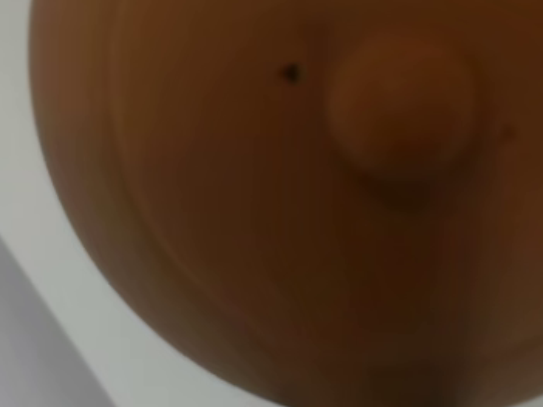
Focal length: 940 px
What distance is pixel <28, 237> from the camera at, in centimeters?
Approximately 35.3 centimetres.
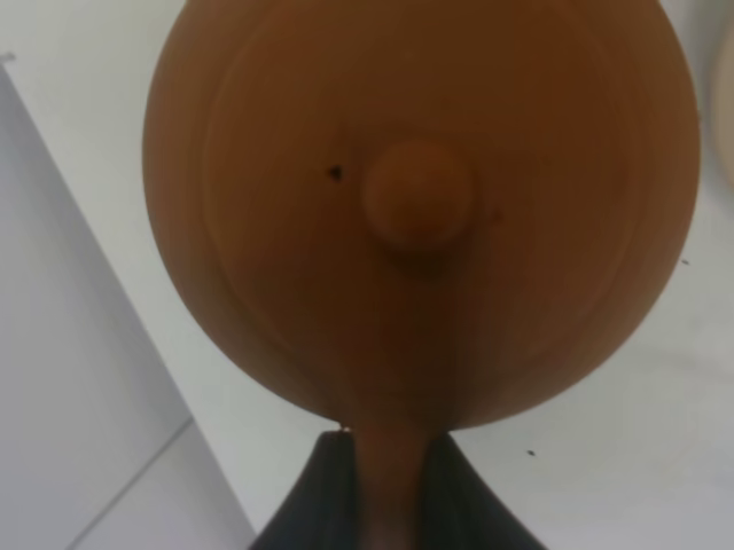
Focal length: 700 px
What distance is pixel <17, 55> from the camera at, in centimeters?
Approximately 29.6 centimetres.
